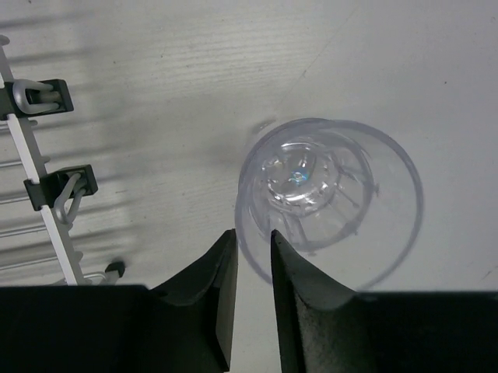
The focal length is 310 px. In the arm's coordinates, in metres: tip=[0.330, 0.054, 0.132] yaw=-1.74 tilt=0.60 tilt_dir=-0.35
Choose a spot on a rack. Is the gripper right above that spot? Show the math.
Rack: pixel (26, 99)
Where the gripper would land: (237, 172)
Error right in the picture ≈ -0.121 m
Error up in the picture ≈ 0.061 m
Picture right, in the arm's axes = (cos(yaw), sin(yaw)) = (cos(-1.74), sin(-1.74)) = (-0.168, -0.986)
Picture up, in the arm's axes = (-sin(yaw), cos(yaw)) = (0.986, -0.168)
Move = error right * picture right + error up * picture up = -0.121 * (-0.168, -0.986) + 0.061 * (0.986, -0.168) = (0.080, 0.109) m
Goal = tip + move = (0.330, 0.054) + (0.080, 0.109) = (0.410, 0.163) m
Length of the move = sqrt(0.080^2 + 0.109^2) = 0.135 m
Lined up (within 0.02 m)? 0.135 >= 0.02, so no
